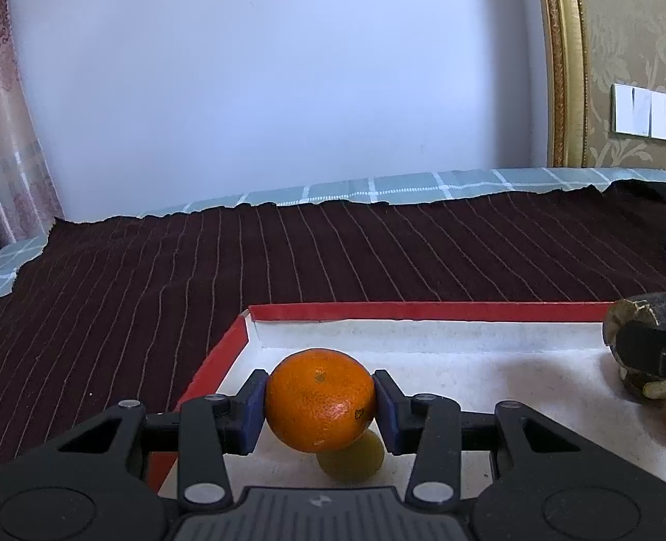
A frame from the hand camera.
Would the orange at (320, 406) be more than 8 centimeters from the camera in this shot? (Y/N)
Y.

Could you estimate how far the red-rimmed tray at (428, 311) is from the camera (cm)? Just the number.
22.1

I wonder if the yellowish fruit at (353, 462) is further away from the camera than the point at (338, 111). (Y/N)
N.

